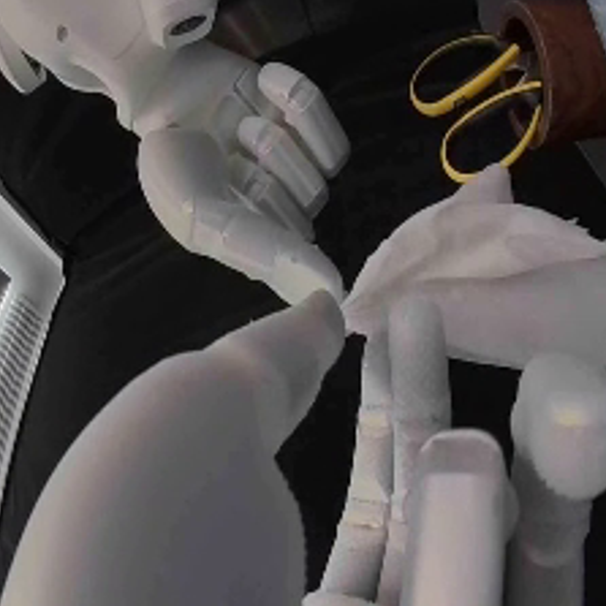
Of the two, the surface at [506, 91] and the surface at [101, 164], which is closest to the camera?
surface at [506, 91]
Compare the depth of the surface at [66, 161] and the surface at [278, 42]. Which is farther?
surface at [66, 161]
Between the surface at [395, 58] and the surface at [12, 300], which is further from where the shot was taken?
surface at [12, 300]
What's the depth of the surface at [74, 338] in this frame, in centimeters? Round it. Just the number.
116
